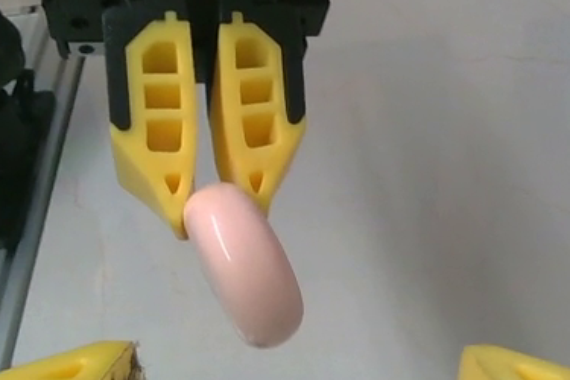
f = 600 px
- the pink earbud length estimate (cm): 4.7
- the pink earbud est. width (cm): 2.1
